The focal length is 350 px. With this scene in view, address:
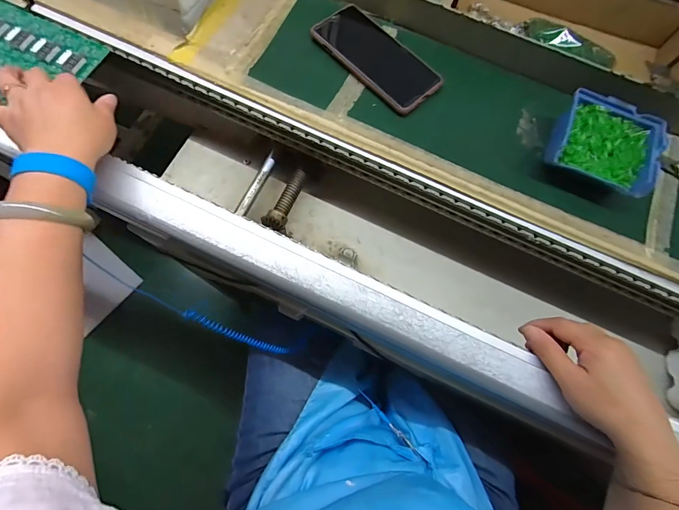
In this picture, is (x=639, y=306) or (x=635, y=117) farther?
(x=639, y=306)

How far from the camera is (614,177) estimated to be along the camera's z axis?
0.385 meters

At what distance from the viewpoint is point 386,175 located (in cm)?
41.7

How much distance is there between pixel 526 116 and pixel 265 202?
357mm

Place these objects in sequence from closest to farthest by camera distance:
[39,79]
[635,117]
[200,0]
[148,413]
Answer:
[39,79], [635,117], [200,0], [148,413]

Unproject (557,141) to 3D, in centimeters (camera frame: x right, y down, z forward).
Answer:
(23.5, -12.3, 38.2)

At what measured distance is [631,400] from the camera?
0.305m

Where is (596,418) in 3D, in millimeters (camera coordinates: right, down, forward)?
(222, 141, 316)

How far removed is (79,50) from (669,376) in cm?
85.8

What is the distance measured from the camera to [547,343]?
0.351 m

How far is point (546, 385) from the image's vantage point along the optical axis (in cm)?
34.1

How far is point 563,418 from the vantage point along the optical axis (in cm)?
34.3

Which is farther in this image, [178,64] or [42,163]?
[178,64]

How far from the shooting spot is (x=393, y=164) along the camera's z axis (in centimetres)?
40.6

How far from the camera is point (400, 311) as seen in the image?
352 mm

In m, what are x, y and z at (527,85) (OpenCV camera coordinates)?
(0.239, -0.216, 0.447)

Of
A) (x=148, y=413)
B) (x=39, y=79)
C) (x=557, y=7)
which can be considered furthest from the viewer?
(x=148, y=413)

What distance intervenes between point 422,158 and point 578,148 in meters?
0.169

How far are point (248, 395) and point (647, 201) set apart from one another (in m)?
0.569

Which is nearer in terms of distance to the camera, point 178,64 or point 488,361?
point 488,361

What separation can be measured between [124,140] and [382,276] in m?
1.058

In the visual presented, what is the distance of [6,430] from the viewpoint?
214mm

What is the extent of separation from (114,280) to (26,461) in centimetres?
106.2
